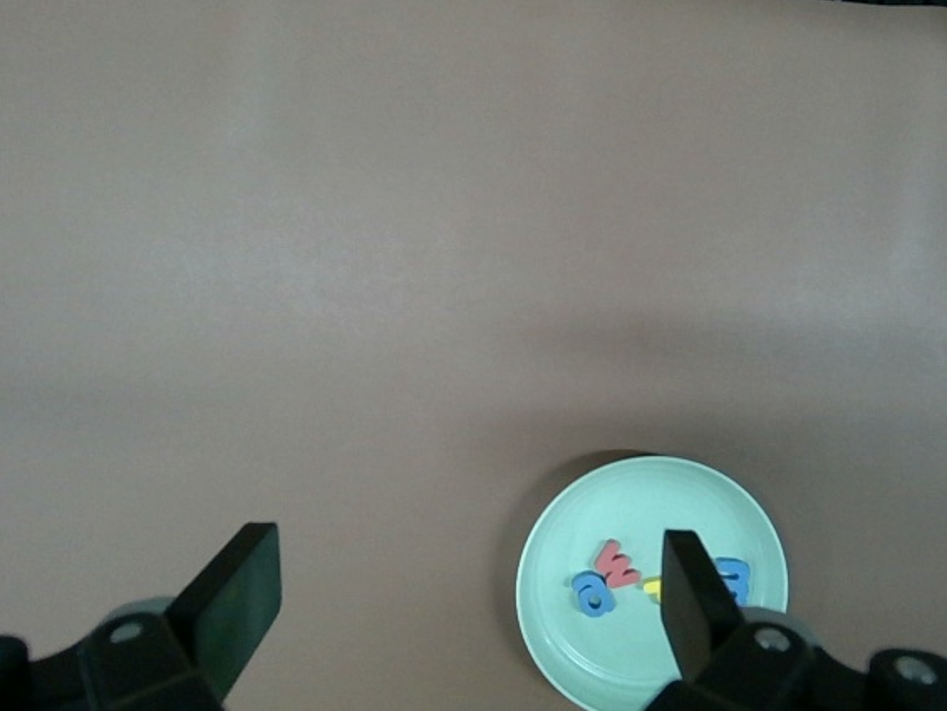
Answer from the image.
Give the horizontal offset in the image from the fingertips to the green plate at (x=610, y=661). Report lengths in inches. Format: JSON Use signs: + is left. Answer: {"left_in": -3.3}
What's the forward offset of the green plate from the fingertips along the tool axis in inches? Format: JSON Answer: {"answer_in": 12.1}
